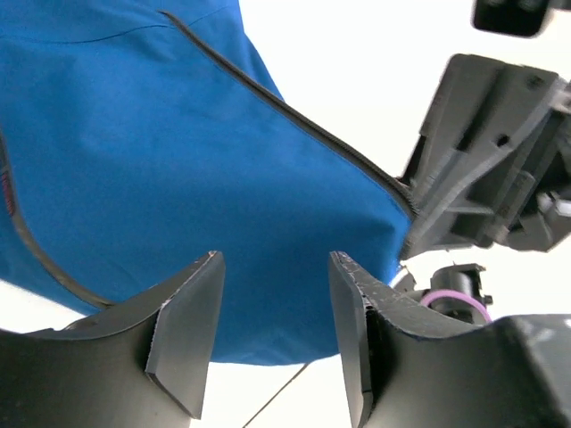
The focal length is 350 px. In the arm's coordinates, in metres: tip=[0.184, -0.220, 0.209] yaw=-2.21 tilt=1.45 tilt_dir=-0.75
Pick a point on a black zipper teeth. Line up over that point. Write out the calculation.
Black zipper teeth: at (397, 189)
Spot straight below the gripper: (120, 332)
Offset right in the picture ≈ 0.052 m
Offset up in the picture ≈ 0.040 m
Picture right, in the arm's axes = (cos(yaw), sin(yaw)) = (cos(-2.21), sin(-2.21)) = (-0.597, -0.803)
Picture up, in the arm's axes = (-sin(yaw), cos(yaw)) = (0.803, -0.597)
Move = offset right · picture right + offset up · picture up = 0.052 · (-0.597, -0.803) + 0.040 · (0.803, -0.597) = (0.001, -0.066) m
Target = tip + move = (0.184, -0.220) + (0.001, -0.066) = (0.185, -0.286) m
Length of the move = √(0.001² + (-0.066)²) = 0.066 m
Lined up to begin with (within 0.02 m)? 0.066 ≥ 0.02, so no
